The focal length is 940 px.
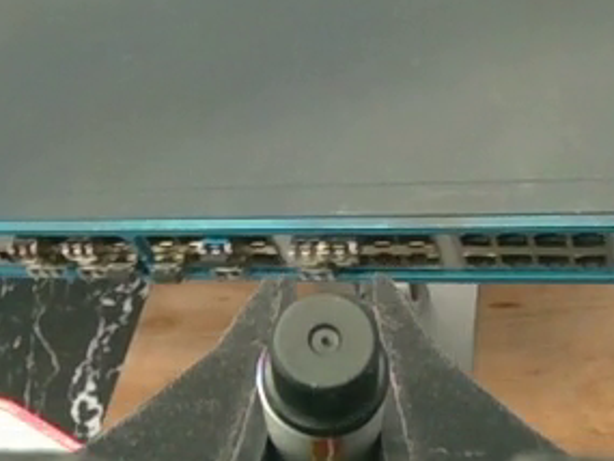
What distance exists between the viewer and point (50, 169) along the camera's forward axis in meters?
0.432

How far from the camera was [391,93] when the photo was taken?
0.399 meters

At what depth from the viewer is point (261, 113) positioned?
0.414 meters

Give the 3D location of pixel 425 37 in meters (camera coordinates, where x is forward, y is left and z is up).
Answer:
(0.414, -0.053, 0.087)

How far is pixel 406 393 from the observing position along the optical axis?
97mm

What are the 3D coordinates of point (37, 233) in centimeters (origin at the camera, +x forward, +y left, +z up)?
(41.8, 11.9, -0.1)

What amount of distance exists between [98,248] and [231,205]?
0.071 metres

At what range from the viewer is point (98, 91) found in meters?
0.455

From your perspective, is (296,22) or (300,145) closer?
(300,145)

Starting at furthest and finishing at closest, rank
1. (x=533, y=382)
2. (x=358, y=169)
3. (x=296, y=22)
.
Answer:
(x=533, y=382) > (x=296, y=22) > (x=358, y=169)

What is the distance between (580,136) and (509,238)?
0.048m

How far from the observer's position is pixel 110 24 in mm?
487

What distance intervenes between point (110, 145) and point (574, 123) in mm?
206

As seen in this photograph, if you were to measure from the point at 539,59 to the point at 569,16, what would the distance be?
0.092ft

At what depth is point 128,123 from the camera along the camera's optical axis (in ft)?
1.424

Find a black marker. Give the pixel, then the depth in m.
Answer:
[324, 354], 0.096 m

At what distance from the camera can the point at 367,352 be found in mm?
96
